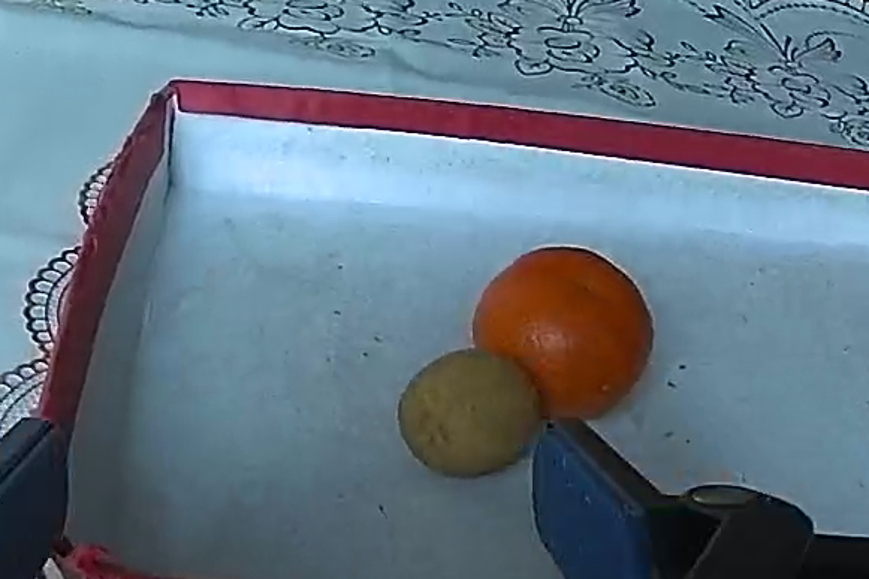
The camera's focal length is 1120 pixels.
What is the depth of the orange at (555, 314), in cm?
27.3
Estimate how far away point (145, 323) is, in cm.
28.1
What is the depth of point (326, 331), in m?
0.29
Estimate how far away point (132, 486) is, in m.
0.23
